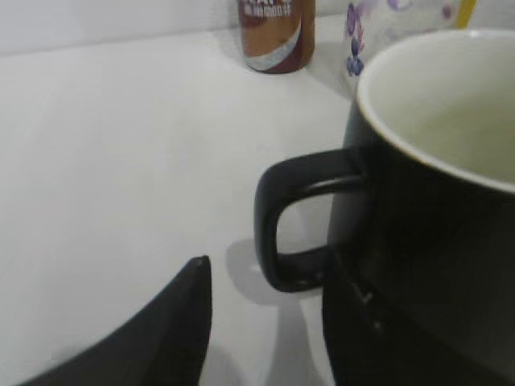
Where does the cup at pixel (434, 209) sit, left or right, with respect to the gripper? Right
